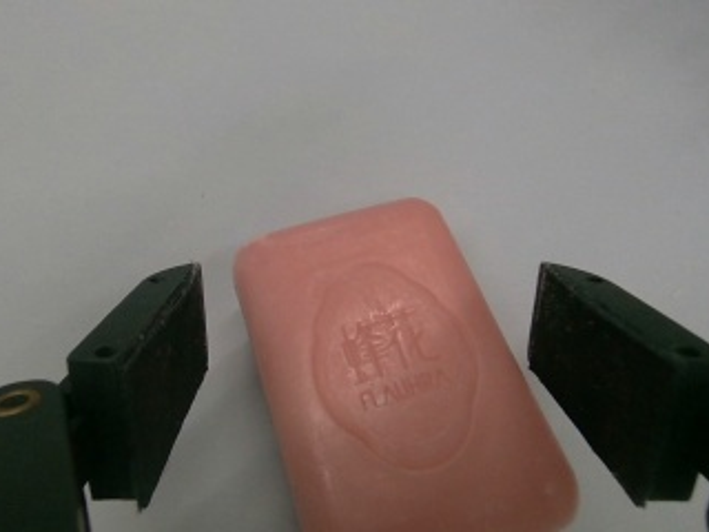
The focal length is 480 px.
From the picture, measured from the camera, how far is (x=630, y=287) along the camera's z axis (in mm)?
141

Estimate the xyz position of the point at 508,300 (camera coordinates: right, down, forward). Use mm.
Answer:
(42, 10, 137)

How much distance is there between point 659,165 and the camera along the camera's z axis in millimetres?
163

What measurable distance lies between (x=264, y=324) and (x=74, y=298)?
64 mm

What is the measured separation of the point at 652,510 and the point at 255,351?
0.10m

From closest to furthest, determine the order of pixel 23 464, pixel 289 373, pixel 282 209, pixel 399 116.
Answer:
pixel 23 464, pixel 289 373, pixel 282 209, pixel 399 116

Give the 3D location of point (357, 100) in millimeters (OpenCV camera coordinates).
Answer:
(1, -57, 168)

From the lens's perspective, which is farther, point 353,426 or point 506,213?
point 506,213

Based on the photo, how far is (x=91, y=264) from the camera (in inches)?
5.18

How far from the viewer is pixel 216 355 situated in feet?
0.40

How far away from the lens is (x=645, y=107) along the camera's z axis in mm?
176

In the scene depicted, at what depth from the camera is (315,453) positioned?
0.291 ft

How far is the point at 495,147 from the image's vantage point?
0.16m

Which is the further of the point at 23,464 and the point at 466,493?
the point at 466,493

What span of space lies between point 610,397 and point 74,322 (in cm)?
12.4

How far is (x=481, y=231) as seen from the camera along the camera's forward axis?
0.15m

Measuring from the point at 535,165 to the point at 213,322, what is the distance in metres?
0.11
